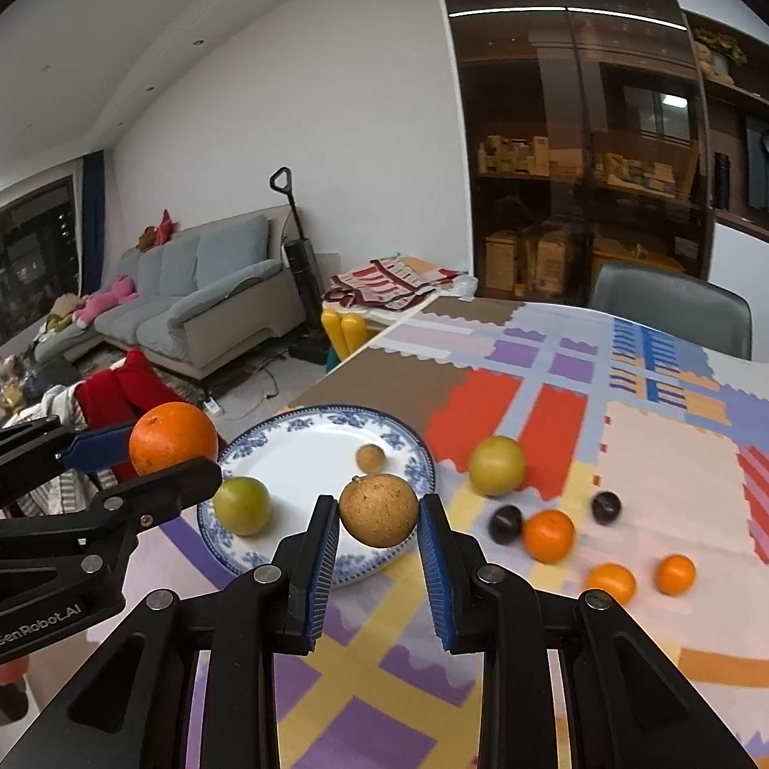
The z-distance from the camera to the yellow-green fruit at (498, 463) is 0.271 m.
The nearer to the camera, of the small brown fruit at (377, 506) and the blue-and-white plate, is the small brown fruit.
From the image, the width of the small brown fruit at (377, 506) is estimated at 0.025 m.
